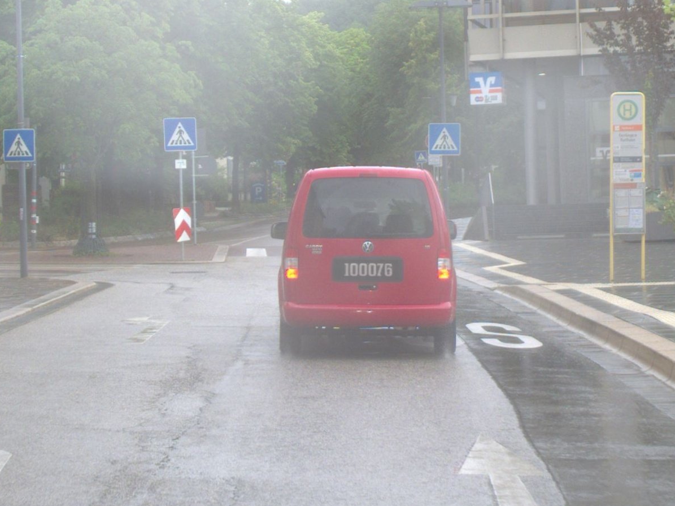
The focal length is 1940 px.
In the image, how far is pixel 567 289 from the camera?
1101 inches

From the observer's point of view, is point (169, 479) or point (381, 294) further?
point (381, 294)

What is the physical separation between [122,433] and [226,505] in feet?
10.4

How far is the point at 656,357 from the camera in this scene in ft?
60.0

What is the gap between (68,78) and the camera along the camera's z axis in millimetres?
44404

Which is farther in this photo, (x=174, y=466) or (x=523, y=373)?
(x=523, y=373)

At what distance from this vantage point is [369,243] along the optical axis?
58.7 ft

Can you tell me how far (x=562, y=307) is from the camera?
25771mm

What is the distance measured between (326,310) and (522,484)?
24.9ft

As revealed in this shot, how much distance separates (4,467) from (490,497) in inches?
111

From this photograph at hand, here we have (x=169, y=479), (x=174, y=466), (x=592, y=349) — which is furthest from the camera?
(x=592, y=349)

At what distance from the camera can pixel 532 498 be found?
10.1 metres

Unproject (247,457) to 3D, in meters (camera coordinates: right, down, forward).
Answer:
(-0.53, 1.19, 11.34)

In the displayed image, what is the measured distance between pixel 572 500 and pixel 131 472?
2.50 meters

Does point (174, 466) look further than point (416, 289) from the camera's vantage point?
No

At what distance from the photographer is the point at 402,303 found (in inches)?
704

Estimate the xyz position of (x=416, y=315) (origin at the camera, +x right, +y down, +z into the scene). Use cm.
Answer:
(73, 58, 1780)

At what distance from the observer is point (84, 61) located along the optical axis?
48.2 metres

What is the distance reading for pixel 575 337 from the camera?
21.8 m

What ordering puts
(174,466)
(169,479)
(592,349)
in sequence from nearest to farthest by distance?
(169,479) → (174,466) → (592,349)

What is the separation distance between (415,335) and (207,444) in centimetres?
672

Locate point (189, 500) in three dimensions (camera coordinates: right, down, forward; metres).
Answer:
(-0.75, 1.25, 9.88)

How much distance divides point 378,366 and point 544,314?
8.72m
